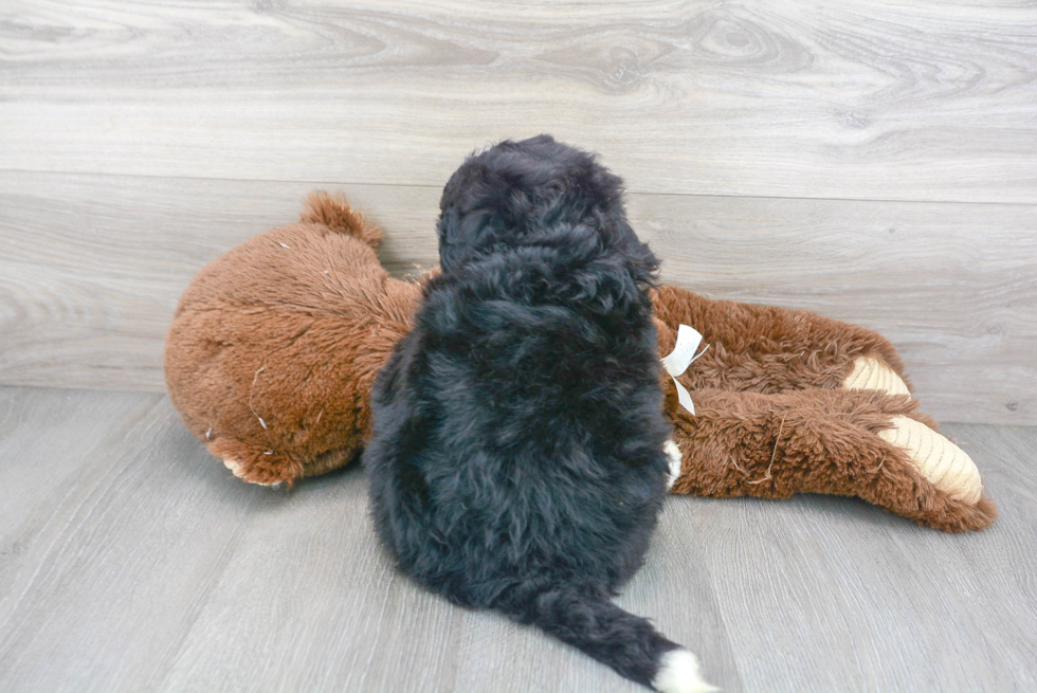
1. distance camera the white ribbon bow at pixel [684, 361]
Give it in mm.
About 634 mm
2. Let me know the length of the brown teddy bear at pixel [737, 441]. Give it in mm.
About 532 mm
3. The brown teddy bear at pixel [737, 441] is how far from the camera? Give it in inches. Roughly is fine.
About 24 in
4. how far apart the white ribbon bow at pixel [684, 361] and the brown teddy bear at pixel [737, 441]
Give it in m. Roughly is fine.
About 0.07 m
